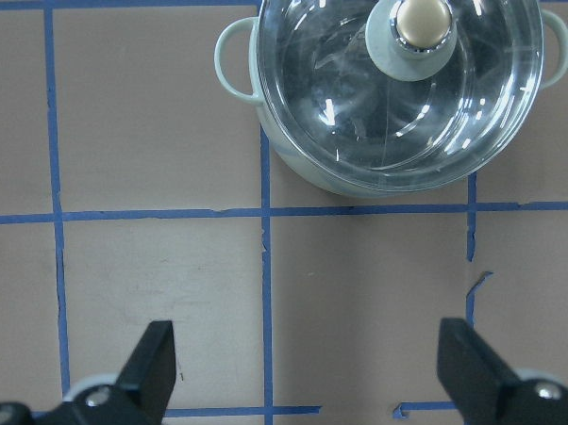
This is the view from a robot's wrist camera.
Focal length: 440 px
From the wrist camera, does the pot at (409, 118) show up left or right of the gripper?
Right
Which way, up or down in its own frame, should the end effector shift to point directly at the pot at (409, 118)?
Up
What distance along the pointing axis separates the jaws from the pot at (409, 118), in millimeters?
264 mm
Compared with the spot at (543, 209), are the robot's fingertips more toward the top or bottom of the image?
Bottom
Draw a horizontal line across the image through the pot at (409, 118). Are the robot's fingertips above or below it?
Below
